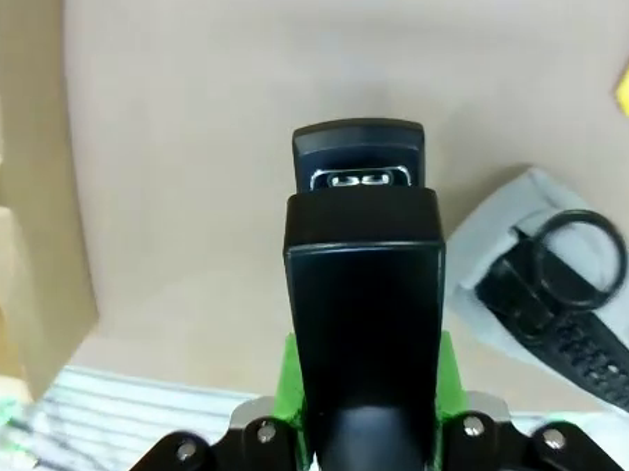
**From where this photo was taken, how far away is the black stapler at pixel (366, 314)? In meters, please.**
0.096 m

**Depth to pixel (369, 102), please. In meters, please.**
0.241 m

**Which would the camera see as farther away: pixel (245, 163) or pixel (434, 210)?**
pixel (245, 163)

